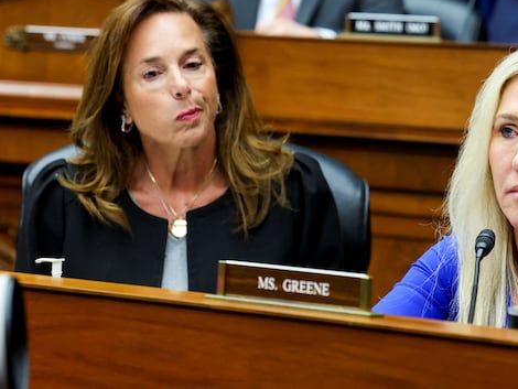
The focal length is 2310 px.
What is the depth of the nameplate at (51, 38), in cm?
601.7
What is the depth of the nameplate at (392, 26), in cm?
577.5
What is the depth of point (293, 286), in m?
2.841
